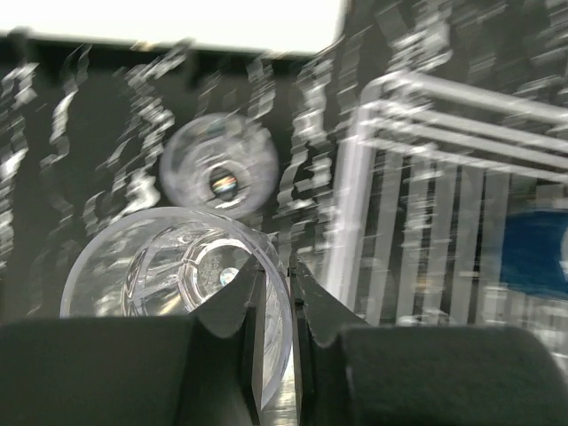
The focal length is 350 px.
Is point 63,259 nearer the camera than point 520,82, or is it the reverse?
Point 63,259 is in front.
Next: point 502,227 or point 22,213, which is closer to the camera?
It's point 22,213.
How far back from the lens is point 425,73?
Its depth is about 38.7 centimeters.
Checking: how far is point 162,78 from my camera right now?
The camera is 35.2 centimeters from point 162,78.
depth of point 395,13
Close to 38.7 centimeters.
